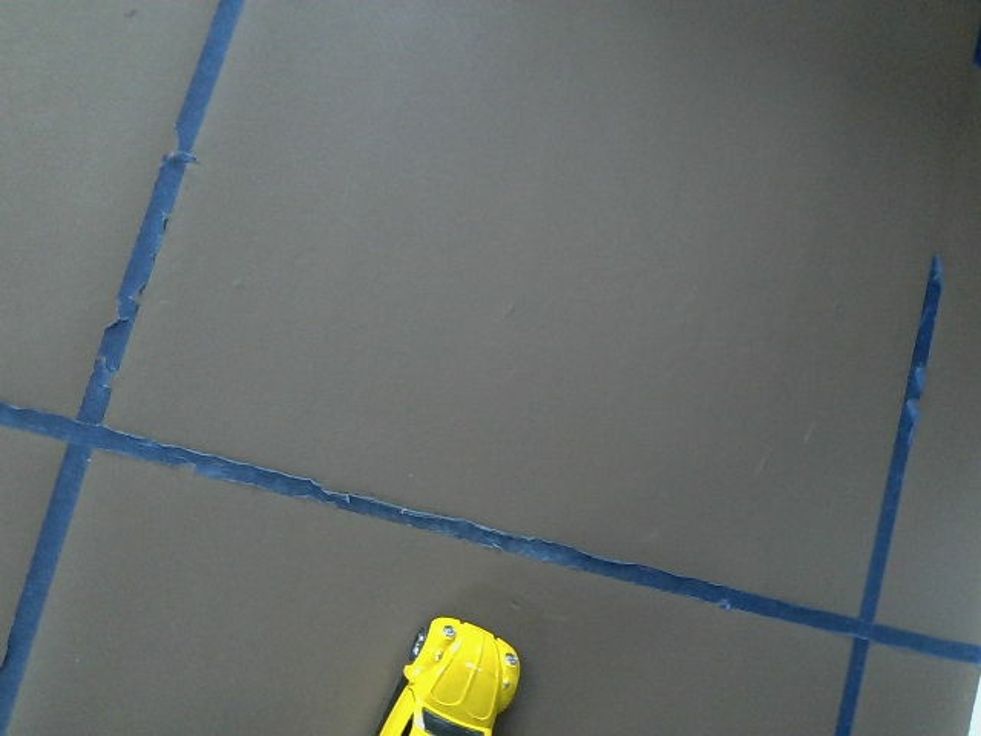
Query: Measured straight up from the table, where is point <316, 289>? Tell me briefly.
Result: Measured up from the table, point <316, 289> is at 0 mm.
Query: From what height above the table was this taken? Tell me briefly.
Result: The lens's height over the table is 332 mm.
